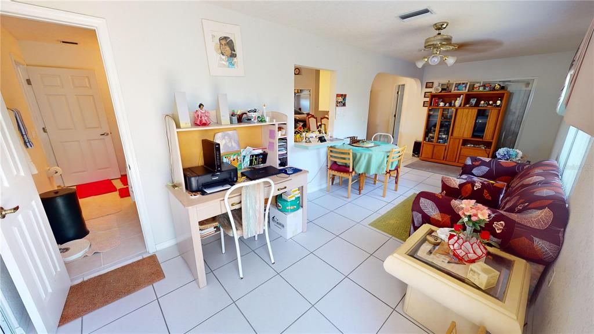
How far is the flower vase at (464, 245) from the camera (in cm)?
129.3
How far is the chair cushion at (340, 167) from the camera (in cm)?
348.4
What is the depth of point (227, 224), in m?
2.025
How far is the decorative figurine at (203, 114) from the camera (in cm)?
194.0
